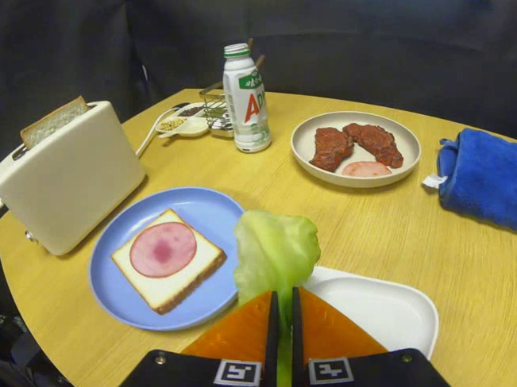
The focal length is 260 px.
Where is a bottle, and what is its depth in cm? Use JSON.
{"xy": [245, 101], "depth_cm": 37.2}
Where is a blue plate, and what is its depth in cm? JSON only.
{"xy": [128, 296], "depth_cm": 21.8}
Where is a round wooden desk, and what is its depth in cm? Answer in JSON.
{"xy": [486, 291], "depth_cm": 19.8}
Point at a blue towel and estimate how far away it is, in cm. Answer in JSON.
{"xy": [496, 184], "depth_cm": 25.2}
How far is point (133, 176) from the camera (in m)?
0.37
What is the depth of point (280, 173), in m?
0.40
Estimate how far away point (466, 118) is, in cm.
52.8
